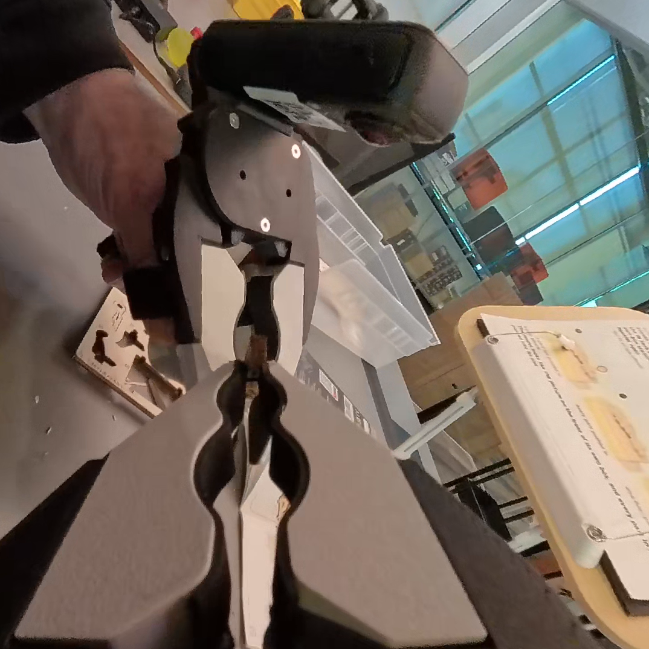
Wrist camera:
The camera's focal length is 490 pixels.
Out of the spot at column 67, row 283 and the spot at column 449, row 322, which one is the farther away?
The spot at column 449, row 322.
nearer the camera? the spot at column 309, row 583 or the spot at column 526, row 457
The spot at column 309, row 583.
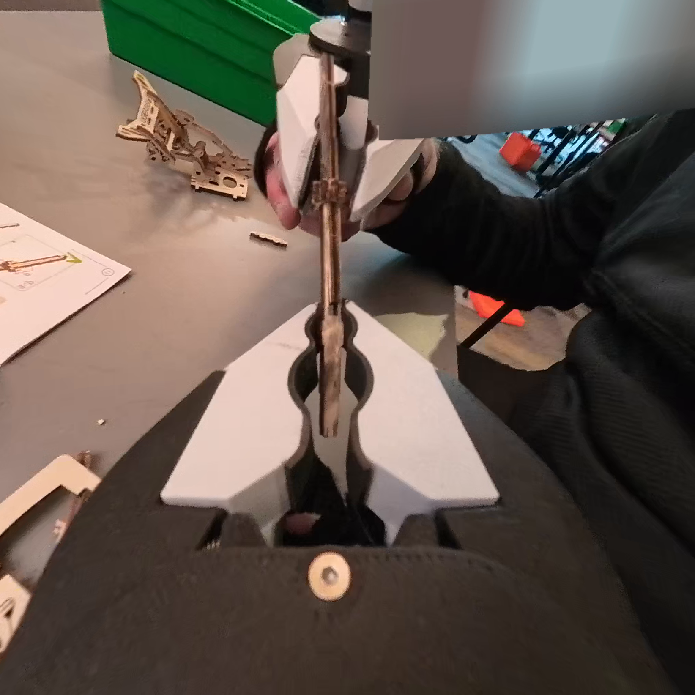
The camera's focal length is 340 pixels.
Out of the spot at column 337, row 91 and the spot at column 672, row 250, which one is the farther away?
The spot at column 672, row 250.
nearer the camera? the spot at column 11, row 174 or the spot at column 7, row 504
The spot at column 7, row 504.
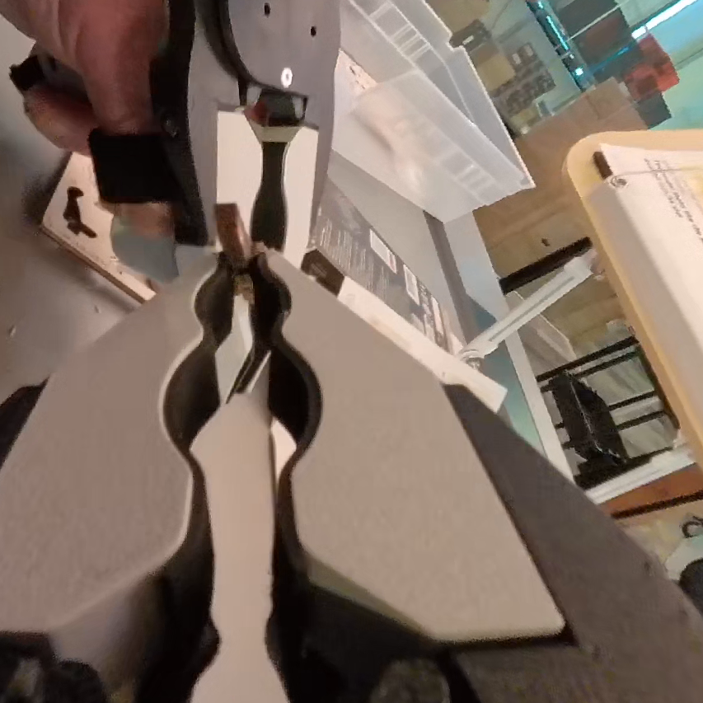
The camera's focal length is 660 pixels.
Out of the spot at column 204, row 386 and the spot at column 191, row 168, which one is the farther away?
The spot at column 191, row 168.
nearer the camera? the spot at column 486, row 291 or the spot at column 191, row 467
The spot at column 191, row 467.
